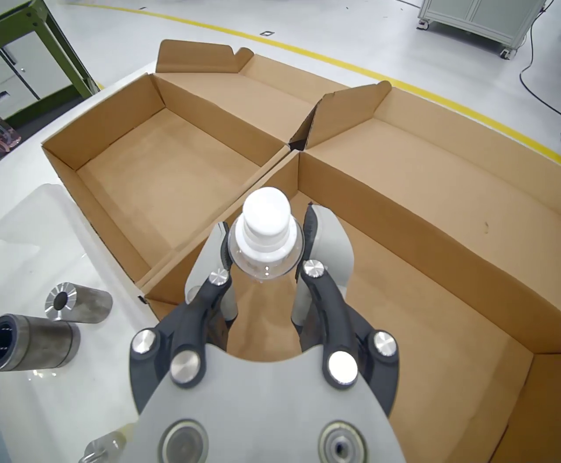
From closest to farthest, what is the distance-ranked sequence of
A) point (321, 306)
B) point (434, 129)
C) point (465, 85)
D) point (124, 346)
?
point (321, 306) < point (124, 346) < point (434, 129) < point (465, 85)

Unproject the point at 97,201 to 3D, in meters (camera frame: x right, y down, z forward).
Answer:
(-0.264, -0.032, 0.313)

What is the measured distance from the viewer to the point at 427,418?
16.3 cm

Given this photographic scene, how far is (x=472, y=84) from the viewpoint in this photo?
140.5cm

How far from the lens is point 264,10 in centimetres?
233.7

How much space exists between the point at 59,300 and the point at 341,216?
0.317 metres

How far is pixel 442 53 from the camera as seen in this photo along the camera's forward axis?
5.288 feet

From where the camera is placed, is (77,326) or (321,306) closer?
(321,306)

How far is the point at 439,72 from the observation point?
1494 millimetres

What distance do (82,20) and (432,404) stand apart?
18.021 ft

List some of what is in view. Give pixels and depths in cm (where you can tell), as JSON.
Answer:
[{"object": "plain steel cylinder", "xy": [79, 302], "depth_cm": 20.1}, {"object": "small clear bottle", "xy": [267, 216]}, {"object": "dark bore", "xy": [35, 339]}]

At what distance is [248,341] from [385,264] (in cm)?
16.9

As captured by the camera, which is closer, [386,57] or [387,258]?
[387,258]

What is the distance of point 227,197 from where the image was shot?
291mm

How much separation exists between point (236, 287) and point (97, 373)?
0.171 m

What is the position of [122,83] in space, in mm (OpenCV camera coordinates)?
(-352, -331, 478)

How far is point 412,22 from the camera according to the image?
1919 millimetres

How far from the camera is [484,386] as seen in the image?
16.8 cm
